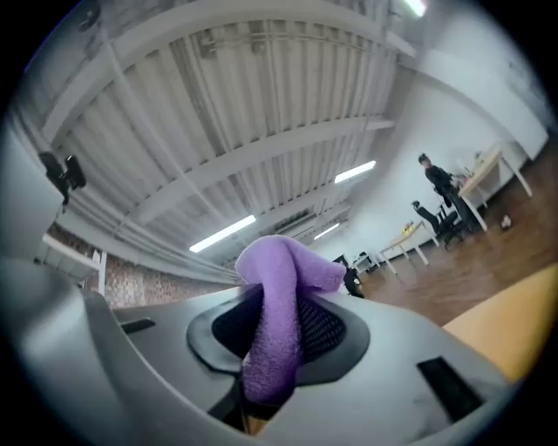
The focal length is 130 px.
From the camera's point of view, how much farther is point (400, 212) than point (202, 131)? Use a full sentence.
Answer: With point (202, 131) set to zero depth, point (400, 212) sits at 4.7 ft.
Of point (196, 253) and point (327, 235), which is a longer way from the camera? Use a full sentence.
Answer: Of point (196, 253) and point (327, 235), the one with the larger depth is point (327, 235).
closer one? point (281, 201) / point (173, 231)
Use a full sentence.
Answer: In this photo, of point (281, 201) and point (173, 231), the one closer to the camera is point (173, 231).
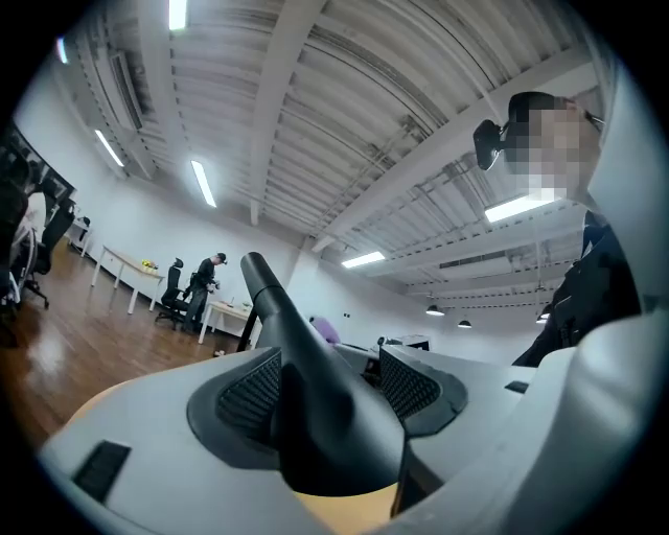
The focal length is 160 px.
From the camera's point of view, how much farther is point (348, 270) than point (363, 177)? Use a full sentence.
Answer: With point (363, 177) set to zero depth, point (348, 270) sits at 7.6 ft.
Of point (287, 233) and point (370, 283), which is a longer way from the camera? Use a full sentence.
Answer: Of point (287, 233) and point (370, 283), the one with the larger depth is point (370, 283).
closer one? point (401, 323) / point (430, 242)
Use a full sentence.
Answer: In this photo, of point (401, 323) and point (430, 242), the one closer to the camera is point (430, 242).
